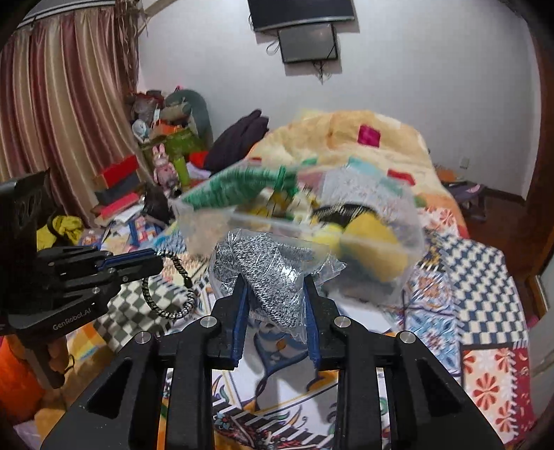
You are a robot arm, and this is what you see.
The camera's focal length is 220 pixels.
Input: What's the camera's distance to the point at (231, 297)?
[a] 2.4cm
[b] 4.8cm
[c] 9.4cm
[d] 18.4cm
Output: [c]
Input: How far from the camera would you say the point at (106, 132) is?
[a] 89.2cm
[b] 61.8cm
[c] 128.7cm
[d] 185.7cm
Output: [c]
Input: Which has the larger distance to the camera, the point at (388, 314) or the point at (148, 211)?
[a] the point at (148, 211)
[b] the point at (388, 314)
Output: [a]
Input: depth from camera for the point at (426, 86)
[a] 38.8cm
[b] 62.9cm
[c] 165.6cm
[d] 102.0cm
Output: [d]
Input: From this vantage point, how far off is the point at (248, 176)?
[a] 4.5cm
[b] 9.7cm
[c] 20.8cm
Output: [c]
Input: Quick one: depth of the point at (135, 314)?
[a] 79.2cm
[b] 164.8cm
[c] 38.1cm
[d] 18.3cm
Output: [d]
